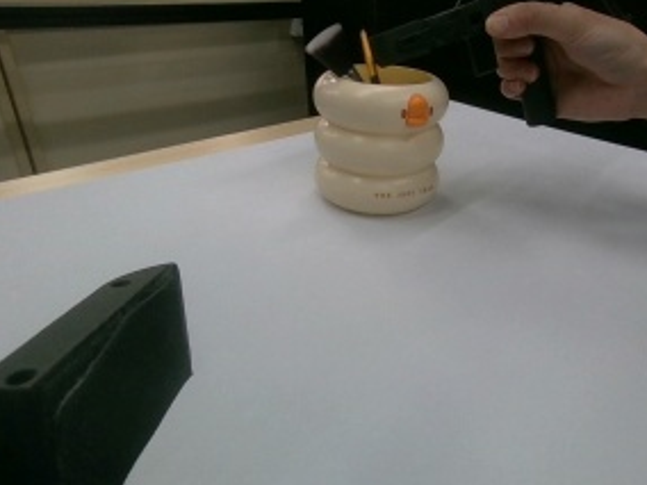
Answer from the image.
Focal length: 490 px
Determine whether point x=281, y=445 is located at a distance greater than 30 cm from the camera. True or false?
false
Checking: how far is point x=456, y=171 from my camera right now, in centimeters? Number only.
46.6
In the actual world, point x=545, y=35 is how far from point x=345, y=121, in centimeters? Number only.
14.8
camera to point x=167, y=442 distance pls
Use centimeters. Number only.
20.3
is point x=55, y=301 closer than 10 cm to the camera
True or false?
false
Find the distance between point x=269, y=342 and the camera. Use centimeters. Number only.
25.5
